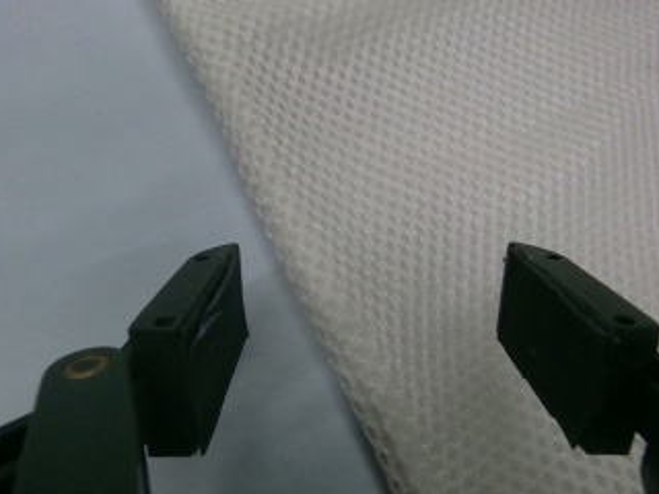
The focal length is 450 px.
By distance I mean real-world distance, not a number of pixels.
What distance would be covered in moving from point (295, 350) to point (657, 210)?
140 millimetres

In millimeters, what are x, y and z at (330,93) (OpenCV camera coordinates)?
(0, -51, 149)

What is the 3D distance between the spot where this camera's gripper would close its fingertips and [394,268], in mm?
27

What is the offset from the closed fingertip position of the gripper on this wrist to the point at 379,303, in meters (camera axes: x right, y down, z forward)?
(0.006, 0.010, 0.022)

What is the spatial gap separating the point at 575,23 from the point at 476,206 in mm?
93

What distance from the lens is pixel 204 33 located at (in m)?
0.14

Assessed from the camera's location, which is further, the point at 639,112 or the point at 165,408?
the point at 639,112

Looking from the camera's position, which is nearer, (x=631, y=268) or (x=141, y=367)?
(x=141, y=367)

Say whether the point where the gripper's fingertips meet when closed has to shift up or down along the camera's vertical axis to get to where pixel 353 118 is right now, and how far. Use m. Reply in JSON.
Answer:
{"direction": "up", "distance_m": 0.051}

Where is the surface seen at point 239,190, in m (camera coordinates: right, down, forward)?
(-0.028, -0.018, 0.140)

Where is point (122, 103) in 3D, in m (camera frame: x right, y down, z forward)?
(-0.064, -0.044, 0.137)

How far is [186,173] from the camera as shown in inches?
5.38

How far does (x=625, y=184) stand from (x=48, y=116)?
0.20 meters

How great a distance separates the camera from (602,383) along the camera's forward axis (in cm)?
6.9

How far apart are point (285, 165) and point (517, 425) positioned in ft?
0.33

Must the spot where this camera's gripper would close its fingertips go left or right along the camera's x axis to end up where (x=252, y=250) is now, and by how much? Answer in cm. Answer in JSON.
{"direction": "left", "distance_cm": 3.3}

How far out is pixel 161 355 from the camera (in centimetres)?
6.7

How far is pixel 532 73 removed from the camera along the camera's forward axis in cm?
16.7

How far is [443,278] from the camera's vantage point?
0.14 m

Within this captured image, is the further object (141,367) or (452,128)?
(452,128)

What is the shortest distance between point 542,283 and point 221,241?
8.9 cm

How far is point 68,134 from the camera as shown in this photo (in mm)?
131

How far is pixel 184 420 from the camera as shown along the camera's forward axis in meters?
0.07

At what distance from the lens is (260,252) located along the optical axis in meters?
0.14
